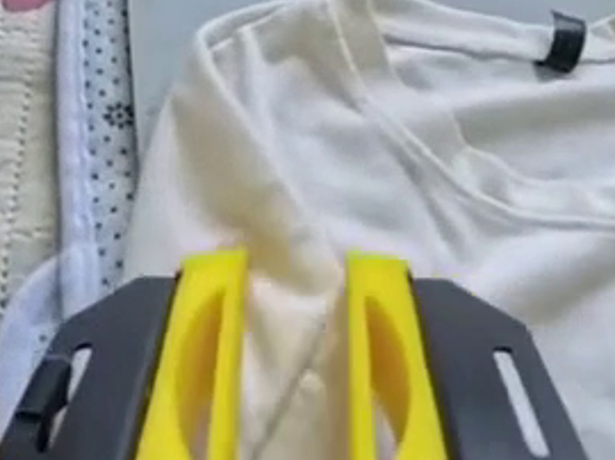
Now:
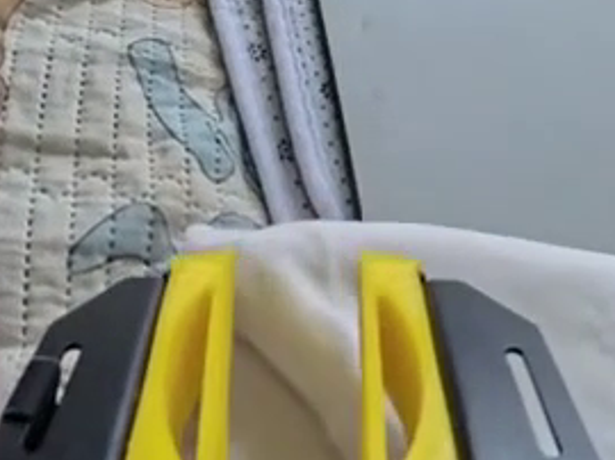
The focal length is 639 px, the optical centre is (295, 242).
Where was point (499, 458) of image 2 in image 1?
moved
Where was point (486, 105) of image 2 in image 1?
out of view
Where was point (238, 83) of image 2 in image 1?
out of view
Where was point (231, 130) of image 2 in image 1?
out of view
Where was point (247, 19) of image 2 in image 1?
out of view
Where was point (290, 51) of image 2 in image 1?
out of view
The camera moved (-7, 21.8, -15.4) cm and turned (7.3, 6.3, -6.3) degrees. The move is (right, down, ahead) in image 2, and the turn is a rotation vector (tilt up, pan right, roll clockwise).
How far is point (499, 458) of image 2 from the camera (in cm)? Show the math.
Same point in image 1: it moved, so can't triangulate
Depth ≈ 7.9 cm
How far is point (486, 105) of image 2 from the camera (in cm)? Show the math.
Same point in image 1: out of view, so can't triangulate
Depth ≈ 32.2 cm
